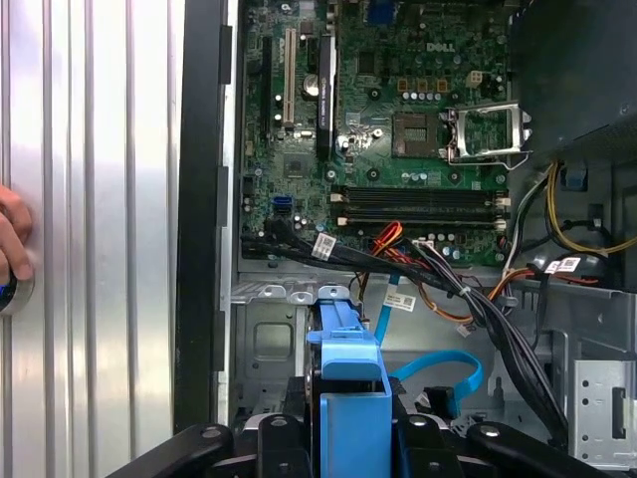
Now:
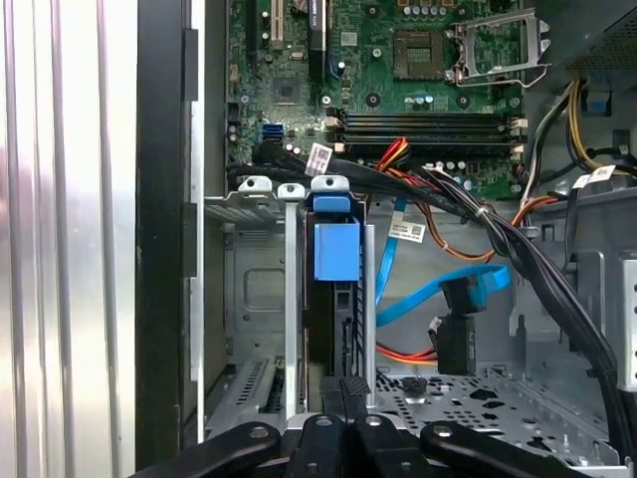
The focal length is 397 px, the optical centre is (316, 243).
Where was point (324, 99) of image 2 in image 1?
[330, 173]
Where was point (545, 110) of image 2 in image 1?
[529, 185]
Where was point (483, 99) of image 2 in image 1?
[472, 175]
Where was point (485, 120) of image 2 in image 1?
[473, 197]
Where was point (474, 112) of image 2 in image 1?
[463, 187]
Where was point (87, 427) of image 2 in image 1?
[110, 460]
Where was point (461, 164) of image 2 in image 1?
[450, 236]
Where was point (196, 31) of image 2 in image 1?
[226, 167]
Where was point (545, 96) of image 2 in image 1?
[529, 172]
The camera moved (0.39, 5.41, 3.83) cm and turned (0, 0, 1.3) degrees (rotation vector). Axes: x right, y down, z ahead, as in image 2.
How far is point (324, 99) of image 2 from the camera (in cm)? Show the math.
Match in image 1: (330, 173)
Lens distortion: small
Without the rotation = (330, 173) rotated by (0, 0, -1.3) degrees = (328, 173)
Disparity in y = 173 - 99 = 74 px
Pixels from centre = 173 - 243 = -70 px
Depth = (focal length × move down - pixels from centre × move ahead) / disparity = (397 × 5.41 - (-70) × 3.83) / 74 = (2147.77 - (-268.1)) / 74 = 2415.87 / 74 = 32.6 cm
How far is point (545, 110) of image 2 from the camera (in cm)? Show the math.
Match in image 1: (529, 185)
Lens distortion: small
Without the rotation = (529, 185) rotated by (0, 0, -1.3) degrees = (528, 180)
Disparity in y = 180 - 110 = 70 px
Pixels from centre = 180 - 243 = -63 px
Depth = (focal length × move down - pixels from centre × move ahead) / disparity = (397 × 5.41 - (-63) × 3.83) / 70 = (2147.77 - (-241.29)) / 70 = 2389.06 / 70 = 34.1 cm
